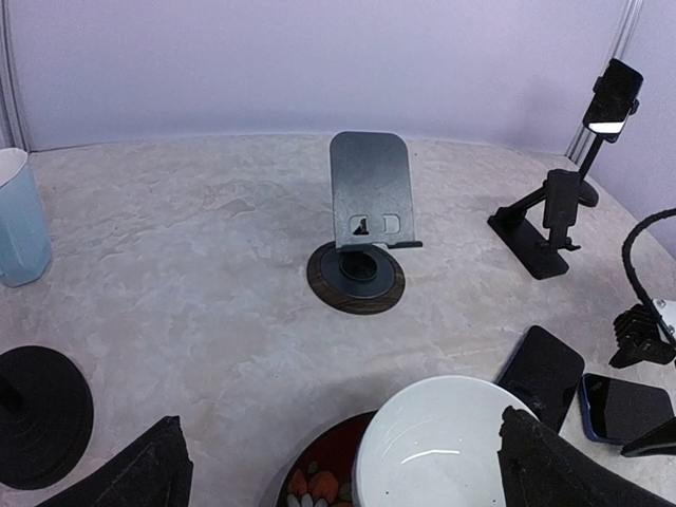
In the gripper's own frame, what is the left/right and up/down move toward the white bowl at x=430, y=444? 5.4cm right, 10.5cm down
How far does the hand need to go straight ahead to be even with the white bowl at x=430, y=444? ~6.8cm
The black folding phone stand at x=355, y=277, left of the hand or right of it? Right
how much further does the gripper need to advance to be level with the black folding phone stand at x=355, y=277 ~23.3cm
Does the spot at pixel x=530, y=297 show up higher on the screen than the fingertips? Yes
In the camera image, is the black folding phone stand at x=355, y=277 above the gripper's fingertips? Yes
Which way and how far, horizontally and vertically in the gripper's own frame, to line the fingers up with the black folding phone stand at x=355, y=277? 1.5cm right, 8.1cm down
